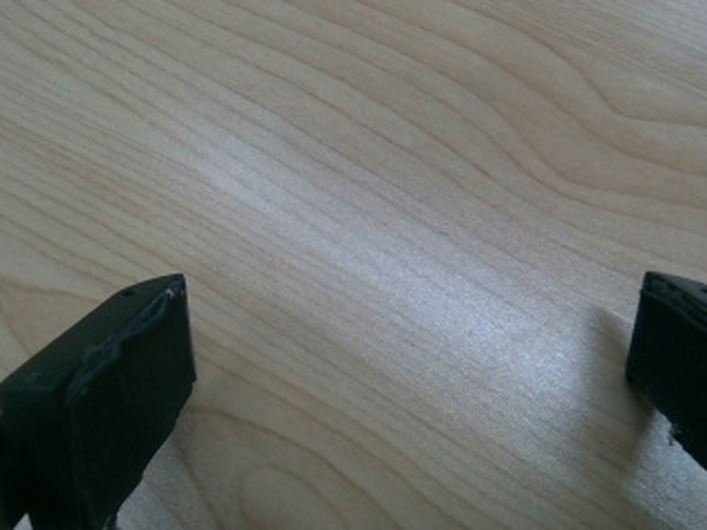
camera range to the point at (129, 102) (mm): 136
distance camera to the point at (365, 493) (mm): 95
lens-to-point at (476, 58) distance (mm): 131
distance camera to the point at (343, 133) (mm): 125
